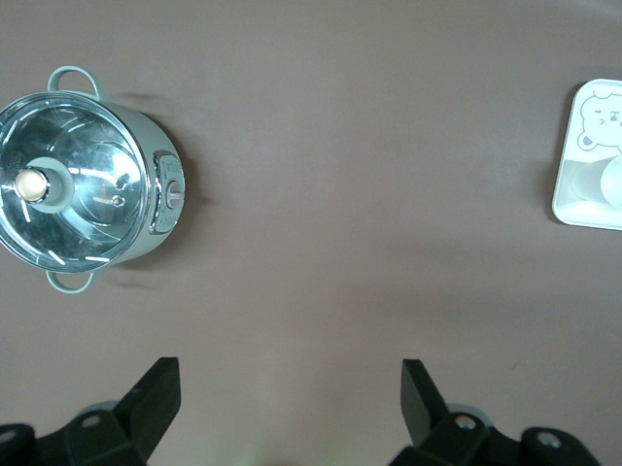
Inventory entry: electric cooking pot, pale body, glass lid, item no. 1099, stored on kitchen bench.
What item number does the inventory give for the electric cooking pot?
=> Item no. 1099
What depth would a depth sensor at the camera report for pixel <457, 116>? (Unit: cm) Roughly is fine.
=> 59
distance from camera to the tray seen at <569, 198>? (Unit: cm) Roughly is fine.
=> 59
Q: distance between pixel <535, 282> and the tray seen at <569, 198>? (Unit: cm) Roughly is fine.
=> 14
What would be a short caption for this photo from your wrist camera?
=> Tabletop seen between open gripper fingers
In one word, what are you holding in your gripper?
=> Nothing
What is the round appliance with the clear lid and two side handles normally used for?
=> It is normally used for cooking food.
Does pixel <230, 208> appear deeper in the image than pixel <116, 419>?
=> Yep.
